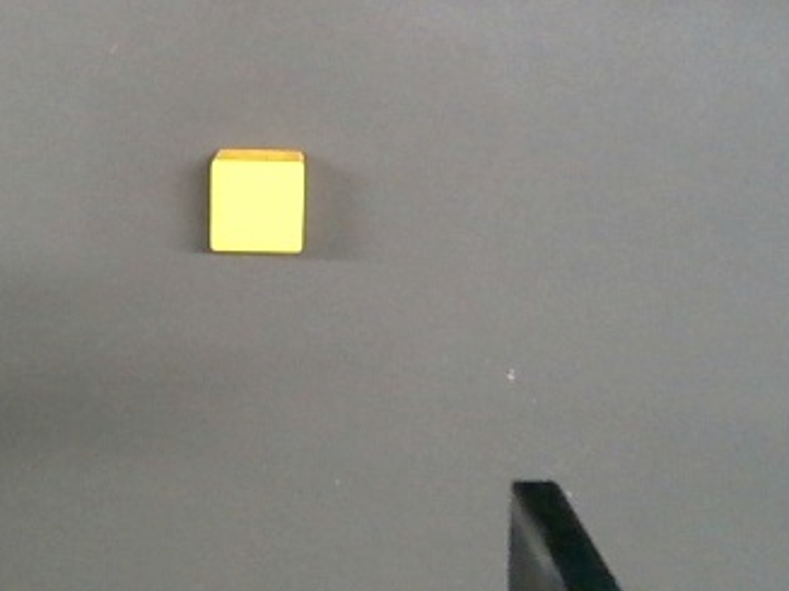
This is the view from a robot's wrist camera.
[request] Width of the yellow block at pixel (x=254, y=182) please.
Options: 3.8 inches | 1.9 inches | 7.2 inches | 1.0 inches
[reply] 1.9 inches
